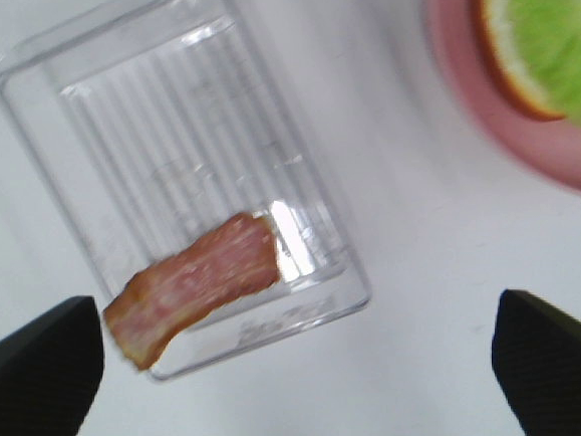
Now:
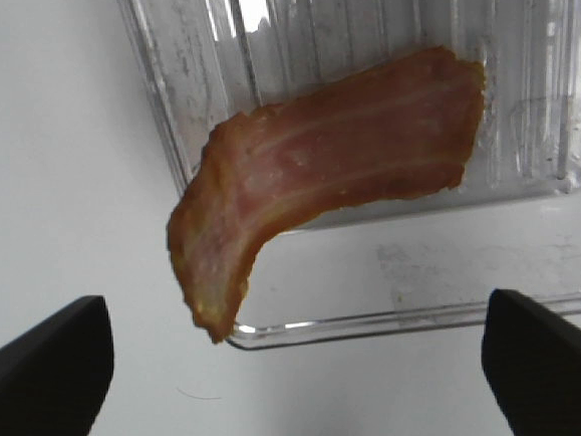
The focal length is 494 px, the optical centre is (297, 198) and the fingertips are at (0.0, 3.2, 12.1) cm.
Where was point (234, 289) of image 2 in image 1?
[153, 351]
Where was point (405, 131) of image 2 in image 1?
[240, 257]
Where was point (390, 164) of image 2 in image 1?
[238, 276]
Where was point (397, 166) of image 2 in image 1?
[242, 277]
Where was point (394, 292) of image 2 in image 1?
[241, 339]
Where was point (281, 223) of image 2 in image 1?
[186, 321]
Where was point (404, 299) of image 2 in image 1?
[245, 340]
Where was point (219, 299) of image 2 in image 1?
[141, 351]
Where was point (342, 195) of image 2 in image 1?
[218, 298]
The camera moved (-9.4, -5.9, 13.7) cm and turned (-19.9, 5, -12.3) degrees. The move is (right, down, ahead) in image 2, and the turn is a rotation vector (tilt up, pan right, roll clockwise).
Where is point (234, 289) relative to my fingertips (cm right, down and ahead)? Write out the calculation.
Match in image 1: (153, 351)
Lens distortion: small
With the camera's turn undone = (153, 351) rotated by (19.9, -5, 12.3) degrees = (100, 140)
Disparity in y = 140 − 289 = -149 px
Pixels from centre = 140 − 198 = -58 px
Depth = (focal length × move down − pixels from centre × move ahead) ÷ disparity = (494 × (-5.9) − (-58) × 13.7) ÷ (-149) = (-2914.6 − (-794.6)) ÷ (-149) = -2120 ÷ (-149) = 14.2 cm
Right of the camera = (x − centre x) × depth ÷ focal length = (234 − 297) × 14.2 ÷ 494 = -1.8 cm
Down from the camera = (y − centre y) × depth ÷ focal length = (289 − 198) × 14.2 ÷ 494 = 2.6 cm
Offset = (right, down, depth) − fingertips = (-1.8, 2.6, 14.2) − (0.0, 3.2, 12.1) = (-1.8, -0.6, 2.1) cm
Would the fingertips close on that exact spot? no
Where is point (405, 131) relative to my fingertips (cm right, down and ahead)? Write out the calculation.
Match in image 1: (240, 257)
Lens distortion: small
With the camera's turn undone = (240, 257) rotated by (19.9, -5, 12.3) degrees = (201, 65)
Disparity in x = 201 − 405 = -204 px
Pixels from centre = 201 − 297 = -96 px
Depth = (focal length × move right − pixels from centre × move ahead) ÷ disparity = (494 × (-9.4) − (-96) × 13.7) ÷ (-204) = (-4643.6 − (-1315.2)) ÷ (-204) = -3328.4 ÷ (-204) = 16.3 cm
Right of the camera = (x − centre x) × depth ÷ focal length = (405 − 297) × 16.3 ÷ 494 = 3.6 cm
Down from the camera = (y − centre y) × depth ÷ focal length = (131 − 198) × 16.3 ÷ 494 = -2.2 cm
Offset = (right, down, depth) − fingertips = (3.6, -2.2, 16.3) − (0.0, 3.2, 12.1) = (3.6, -5.4, 4.2) cm
Would the fingertips close on that exact spot? no
